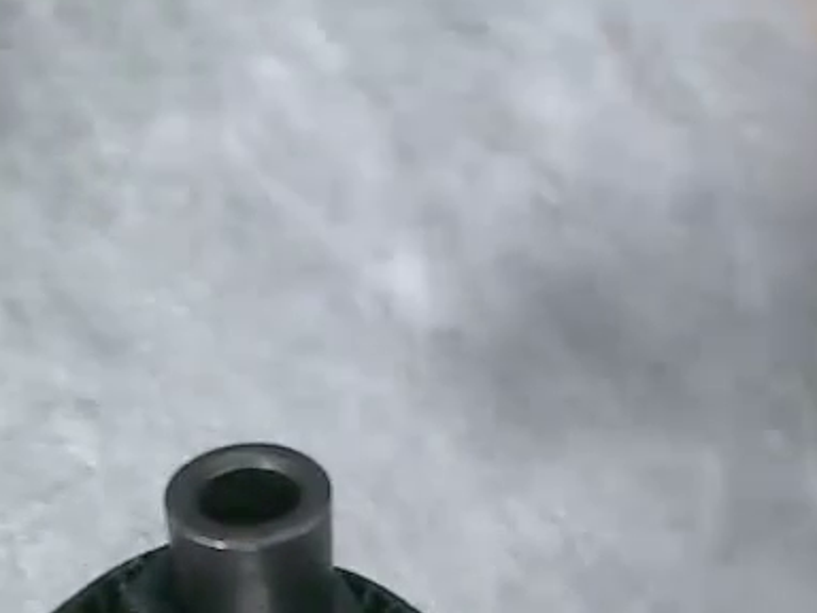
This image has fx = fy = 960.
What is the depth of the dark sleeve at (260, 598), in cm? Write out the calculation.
True size: about 1.9 cm
Opposite edges: (184, 602), (333, 595)
Apparent size = sqrt((333 - 184)^2 + (602 - 595)^2) = 149 px
Depth = focal length * true size / apparent size = 960 * 1.9 / 149 = 12.2 cm
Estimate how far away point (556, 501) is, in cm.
20.7
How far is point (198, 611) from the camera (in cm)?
11.7
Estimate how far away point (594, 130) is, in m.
0.17
